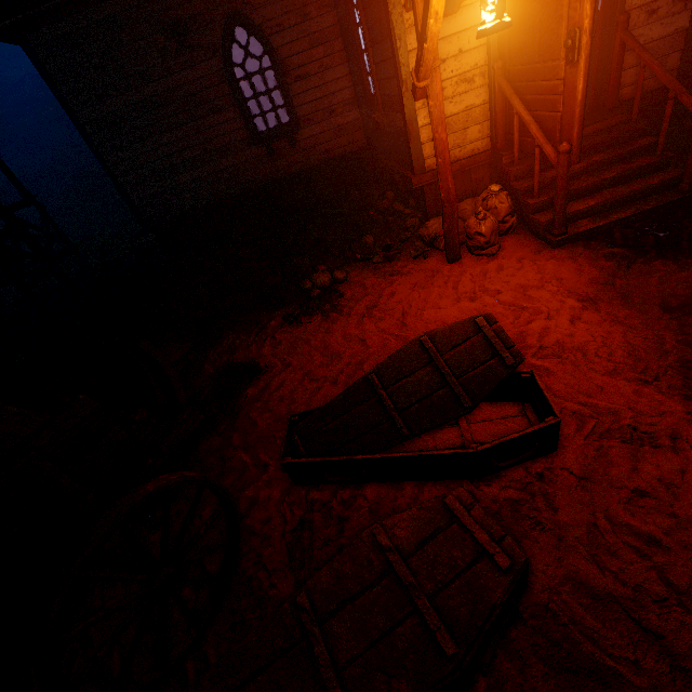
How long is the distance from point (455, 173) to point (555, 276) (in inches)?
97.6

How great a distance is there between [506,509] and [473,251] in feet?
11.6

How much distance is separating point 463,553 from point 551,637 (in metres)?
0.59

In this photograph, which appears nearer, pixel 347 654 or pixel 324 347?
pixel 347 654

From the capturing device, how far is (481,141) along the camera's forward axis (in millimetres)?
5117

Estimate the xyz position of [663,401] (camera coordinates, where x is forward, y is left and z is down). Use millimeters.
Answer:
(2490, -2284, 401)

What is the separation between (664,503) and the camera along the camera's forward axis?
2.04 metres

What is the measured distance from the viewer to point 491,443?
2250 mm

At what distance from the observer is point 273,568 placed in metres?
2.41

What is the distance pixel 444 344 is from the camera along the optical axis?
2766 millimetres

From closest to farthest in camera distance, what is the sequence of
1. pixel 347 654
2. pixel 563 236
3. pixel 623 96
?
pixel 347 654, pixel 563 236, pixel 623 96

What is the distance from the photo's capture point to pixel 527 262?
432 cm

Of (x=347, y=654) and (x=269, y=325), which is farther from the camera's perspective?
(x=269, y=325)

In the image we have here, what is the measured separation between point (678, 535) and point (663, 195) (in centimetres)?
445

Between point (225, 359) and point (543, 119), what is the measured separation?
493 centimetres

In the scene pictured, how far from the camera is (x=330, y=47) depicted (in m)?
7.32

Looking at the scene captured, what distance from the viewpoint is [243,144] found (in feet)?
26.6

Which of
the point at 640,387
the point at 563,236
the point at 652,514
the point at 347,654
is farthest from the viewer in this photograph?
the point at 563,236

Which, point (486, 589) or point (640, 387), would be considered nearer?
point (486, 589)

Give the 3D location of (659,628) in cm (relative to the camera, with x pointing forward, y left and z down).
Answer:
(166, -150, 135)

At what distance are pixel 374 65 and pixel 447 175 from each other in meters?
2.88

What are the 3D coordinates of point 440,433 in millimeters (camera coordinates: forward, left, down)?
(2820, -771, 709)

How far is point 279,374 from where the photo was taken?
4.10 meters
